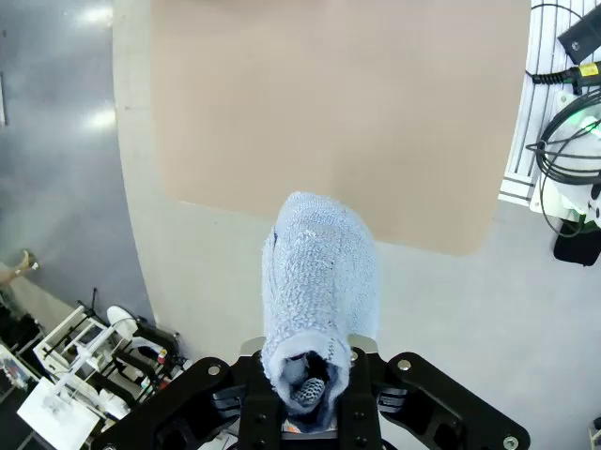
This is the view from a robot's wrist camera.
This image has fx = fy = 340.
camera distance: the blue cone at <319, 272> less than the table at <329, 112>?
Yep.
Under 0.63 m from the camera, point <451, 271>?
Nope.
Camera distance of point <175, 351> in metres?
Estimated at 2.366 m.
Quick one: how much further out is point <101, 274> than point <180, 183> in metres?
Point <101, 274> is 1.779 m farther back.
